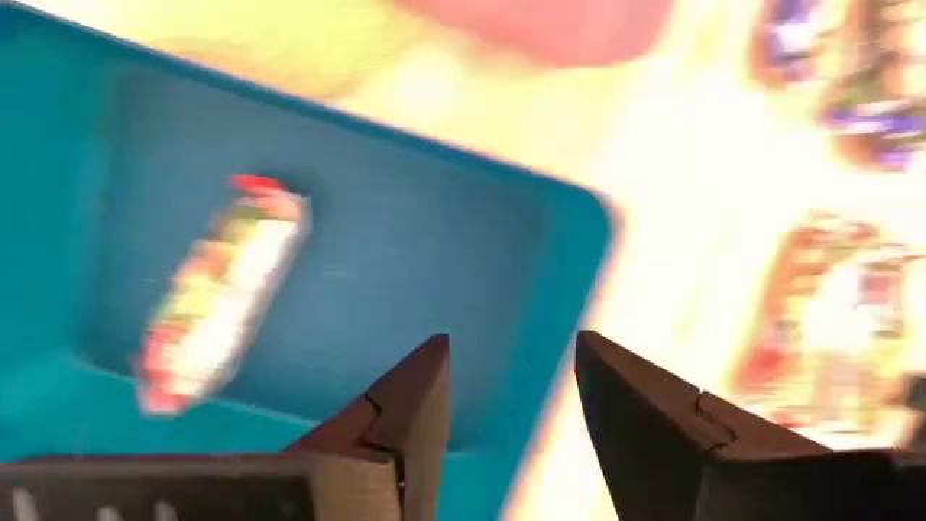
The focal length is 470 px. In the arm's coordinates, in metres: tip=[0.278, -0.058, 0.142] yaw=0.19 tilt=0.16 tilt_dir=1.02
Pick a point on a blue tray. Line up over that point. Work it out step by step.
Blue tray: at (433, 217)
Where the gripper would land: (456, 239)
Error right in the image ≈ -0.012 m
Error up in the image ≈ 0.011 m
Image right, in the arm's axes = (cos(yaw), sin(yaw)) = (cos(0.19), sin(0.19)) = (0.982, 0.189)
Image up, in the arm's axes = (-sin(yaw), cos(yaw)) = (-0.189, 0.982)
Move = error right × image right + error up × image up = -0.012 × (0.982, 0.189) + 0.011 × (-0.189, 0.982) = (-0.014, 0.009) m
New position = tip + move = (0.278, -0.058) + (-0.014, 0.009) = (0.264, -0.049) m
Distance to move = √((-0.014)² + 0.009²) = 0.017 m
Lined up to begin with (within 0.02 m)? 0.017 < 0.02, so yes
